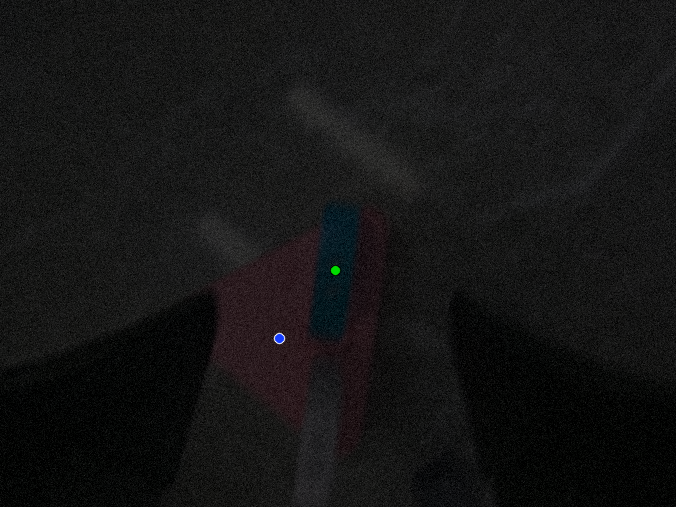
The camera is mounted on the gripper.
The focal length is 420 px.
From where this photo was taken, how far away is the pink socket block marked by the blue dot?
24.2cm

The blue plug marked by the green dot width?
1.6cm

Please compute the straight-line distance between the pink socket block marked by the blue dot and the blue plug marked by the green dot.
8.1cm

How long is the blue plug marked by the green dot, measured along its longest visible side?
6.1cm

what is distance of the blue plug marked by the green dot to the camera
18.2cm

